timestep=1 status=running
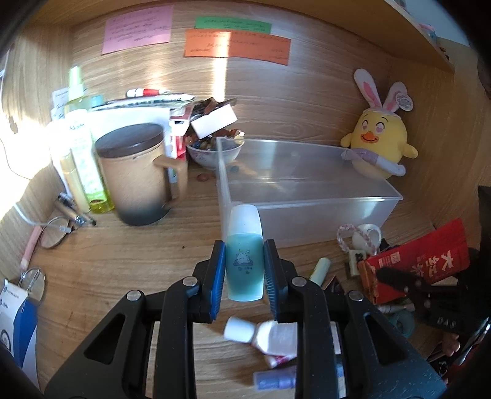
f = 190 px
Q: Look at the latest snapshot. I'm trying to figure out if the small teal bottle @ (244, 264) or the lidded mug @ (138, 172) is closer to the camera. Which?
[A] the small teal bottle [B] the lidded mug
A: [A]
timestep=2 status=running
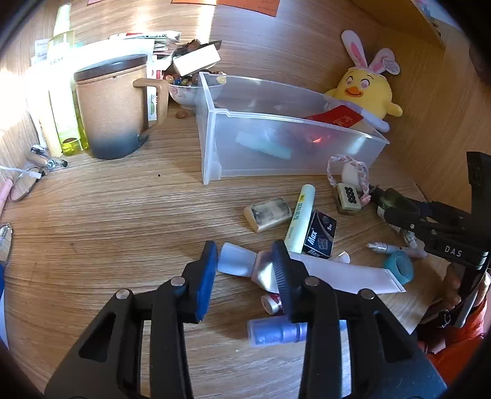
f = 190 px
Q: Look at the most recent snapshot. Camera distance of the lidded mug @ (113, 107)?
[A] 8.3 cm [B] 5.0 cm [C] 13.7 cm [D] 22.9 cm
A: [C]
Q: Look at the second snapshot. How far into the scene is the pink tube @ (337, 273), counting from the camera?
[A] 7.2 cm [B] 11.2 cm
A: [B]
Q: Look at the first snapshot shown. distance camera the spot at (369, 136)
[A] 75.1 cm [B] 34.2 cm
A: [B]
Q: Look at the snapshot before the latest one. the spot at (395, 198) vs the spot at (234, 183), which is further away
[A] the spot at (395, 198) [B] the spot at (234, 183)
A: [B]
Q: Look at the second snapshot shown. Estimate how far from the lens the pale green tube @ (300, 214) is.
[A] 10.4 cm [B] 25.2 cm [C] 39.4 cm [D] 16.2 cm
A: [D]
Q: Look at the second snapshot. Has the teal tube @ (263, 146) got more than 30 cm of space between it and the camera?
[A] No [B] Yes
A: [A]
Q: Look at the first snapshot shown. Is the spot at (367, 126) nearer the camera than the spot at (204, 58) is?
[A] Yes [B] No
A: [B]
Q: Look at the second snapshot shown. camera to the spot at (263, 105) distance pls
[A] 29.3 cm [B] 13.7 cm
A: [A]
